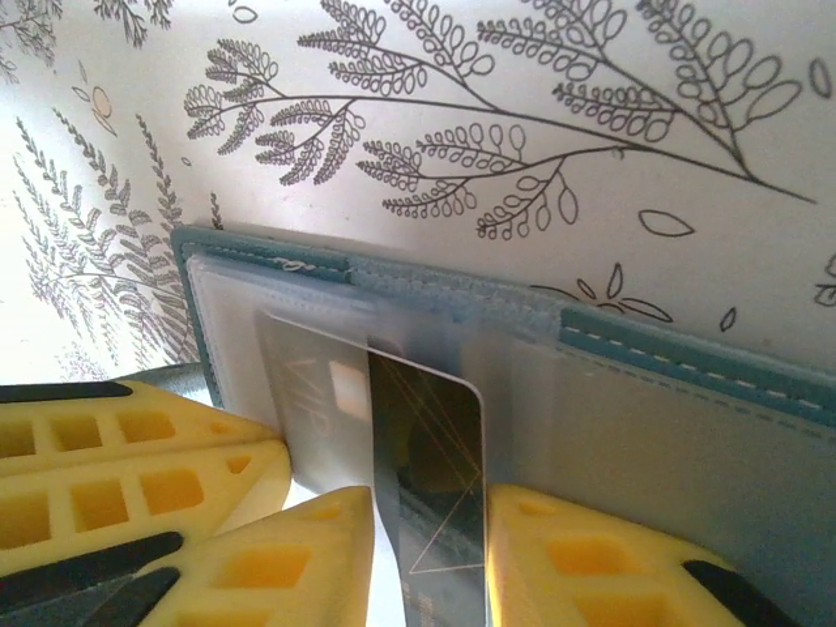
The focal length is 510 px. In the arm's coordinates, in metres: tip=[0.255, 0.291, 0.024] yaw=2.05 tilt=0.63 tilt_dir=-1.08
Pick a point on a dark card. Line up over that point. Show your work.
Dark card: pixel (425, 418)
Where the gripper would land: (429, 506)
Offset right in the image: about -0.001 m
Offset up in the image: about 0.018 m
Image right, in the arm's axes = (cos(yaw), sin(yaw)) = (cos(2.05), sin(2.05)) = (-0.461, 0.887)
Image up, in the arm's axes = (-sin(yaw), cos(yaw)) = (-0.887, -0.461)
Move = offset right * image right + offset up * image up = -0.001 * (-0.461, 0.887) + 0.018 * (-0.887, -0.461) = (-0.016, -0.009) m
New position = tip + move = (0.255, 0.291) + (-0.016, -0.009) = (0.239, 0.282) m
Distance to move = sqrt((-0.016)^2 + (-0.009)^2) = 0.018 m
Lined up before moving (within 0.02 m)? 0.018 < 0.02, so yes
